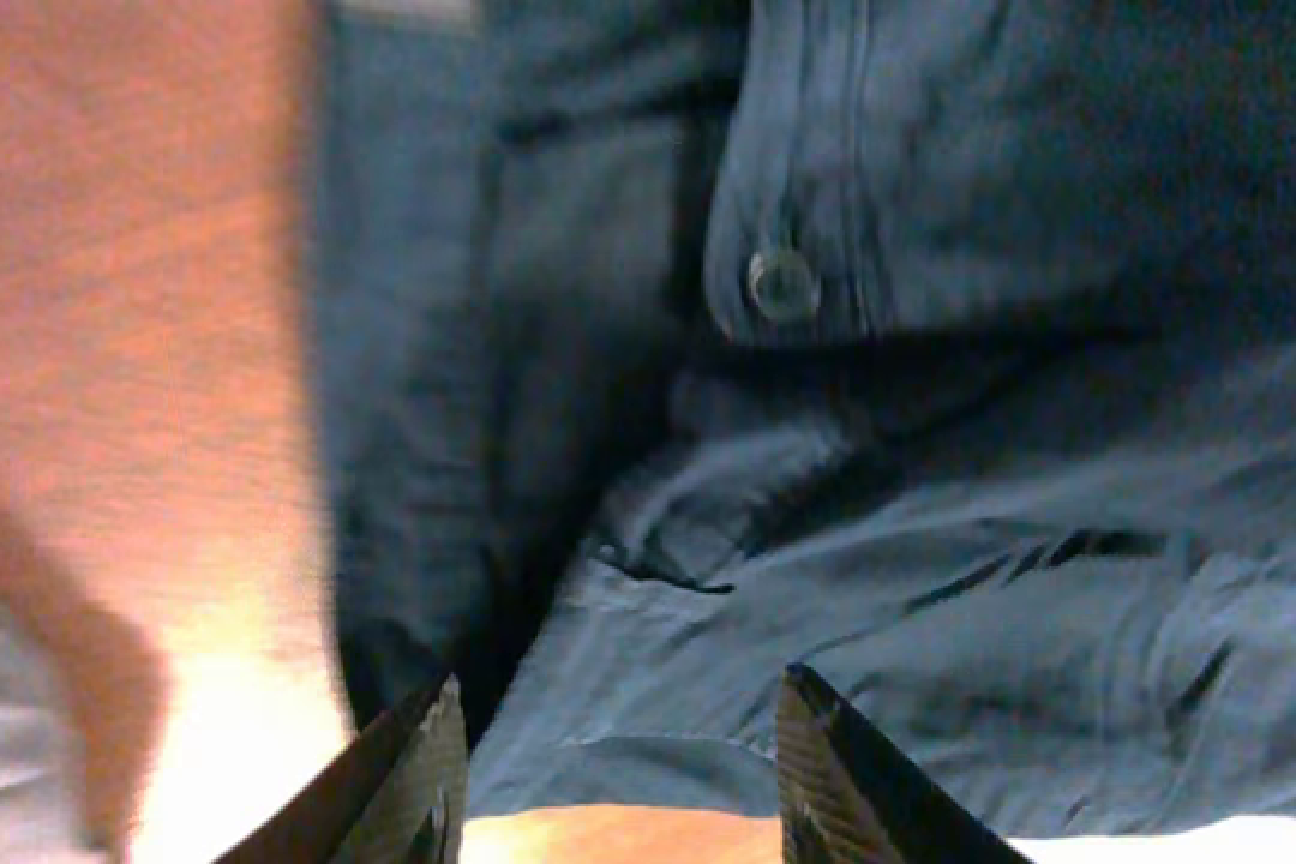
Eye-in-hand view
A grasp on the button seen at (781,277) requires a jaw opening of about 1.9 cm.
